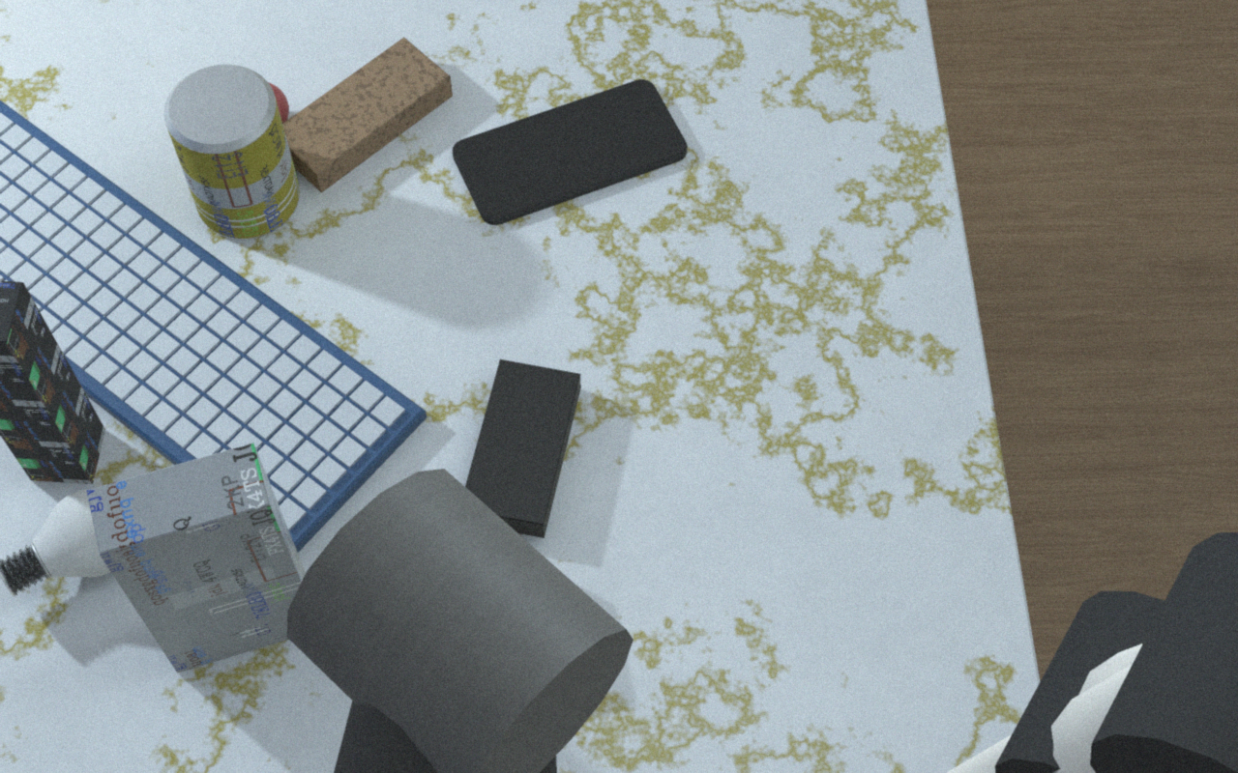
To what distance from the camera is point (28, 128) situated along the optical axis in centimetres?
124.5

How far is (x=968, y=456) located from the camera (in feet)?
3.732

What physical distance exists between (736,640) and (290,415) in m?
0.328

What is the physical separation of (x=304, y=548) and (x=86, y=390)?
0.615ft

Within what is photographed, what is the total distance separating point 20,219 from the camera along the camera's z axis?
1206 mm

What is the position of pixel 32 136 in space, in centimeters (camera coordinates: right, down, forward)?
(-42.5, -18.1, 124.1)

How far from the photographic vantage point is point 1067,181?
2.012 m

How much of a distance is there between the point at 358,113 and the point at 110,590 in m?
0.386

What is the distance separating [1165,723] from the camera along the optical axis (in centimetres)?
42.6

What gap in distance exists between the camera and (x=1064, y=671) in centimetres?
54.5

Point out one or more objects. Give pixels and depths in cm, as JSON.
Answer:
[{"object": "box", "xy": [201, 555], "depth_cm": 93.5}]

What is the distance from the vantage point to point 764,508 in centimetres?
111.8

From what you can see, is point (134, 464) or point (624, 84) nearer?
point (134, 464)

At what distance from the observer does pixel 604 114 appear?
1.262 metres

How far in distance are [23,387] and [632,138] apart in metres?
0.471

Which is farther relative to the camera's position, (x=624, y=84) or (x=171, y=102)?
(x=624, y=84)

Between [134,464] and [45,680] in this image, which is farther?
[134,464]

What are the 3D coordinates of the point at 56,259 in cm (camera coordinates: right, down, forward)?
(-39.0, -8.8, 118.7)
